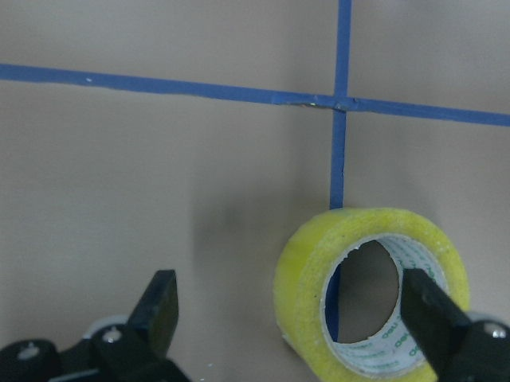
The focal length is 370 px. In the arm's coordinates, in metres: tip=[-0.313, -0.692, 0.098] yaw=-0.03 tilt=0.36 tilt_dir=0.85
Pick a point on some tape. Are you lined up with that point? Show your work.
Tape: at (388, 356)
Going straight down, the gripper lands at: (250, 257)
Error right in the picture ~ 0.082 m
Error up in the picture ~ -0.062 m
Picture right, in the arm's axes = (cos(yaw), sin(yaw)) = (cos(-0.03), sin(-0.03)) = (1.000, -0.030)
Picture up, in the arm's axes = (-sin(yaw), cos(yaw)) = (0.030, 1.000)
Move = error right * picture right + error up * picture up = 0.082 * (1.000, -0.030) + (-0.062) * (0.030, 1.000) = (0.080, -0.064) m
Target = tip + move = (-0.313, -0.692) + (0.080, -0.064) = (-0.233, -0.756) m
Distance to move = sqrt(0.080**2 + (-0.064)**2) = 0.102 m
Lined up (within 0.02 m)? 0.102 >= 0.02, so no
